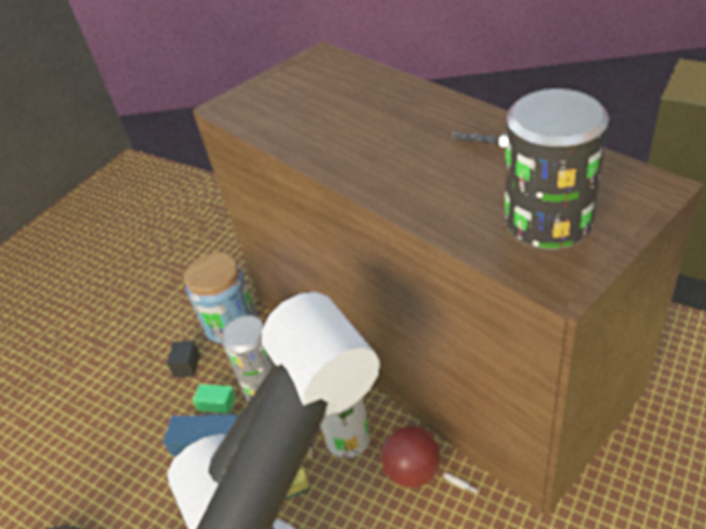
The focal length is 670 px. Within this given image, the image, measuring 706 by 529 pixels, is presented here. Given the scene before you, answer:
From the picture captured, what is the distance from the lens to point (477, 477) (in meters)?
0.746

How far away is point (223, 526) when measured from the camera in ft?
1.606

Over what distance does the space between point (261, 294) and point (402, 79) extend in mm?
378

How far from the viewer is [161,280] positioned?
1.055 m

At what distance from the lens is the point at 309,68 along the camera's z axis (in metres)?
0.819

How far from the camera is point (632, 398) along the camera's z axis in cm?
75.2

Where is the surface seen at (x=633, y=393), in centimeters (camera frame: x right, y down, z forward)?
(32.2, 14.7, 74.6)

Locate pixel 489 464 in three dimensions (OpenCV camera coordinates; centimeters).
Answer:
(15.1, 22.0, 73.0)

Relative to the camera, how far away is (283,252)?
81.8 centimetres

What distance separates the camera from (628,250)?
0.526m

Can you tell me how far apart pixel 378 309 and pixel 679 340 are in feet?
1.364

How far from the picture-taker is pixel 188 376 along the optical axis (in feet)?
2.980

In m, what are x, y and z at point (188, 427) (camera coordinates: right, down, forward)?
(-0.195, 0.195, 0.813)

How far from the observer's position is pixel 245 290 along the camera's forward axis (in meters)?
0.909
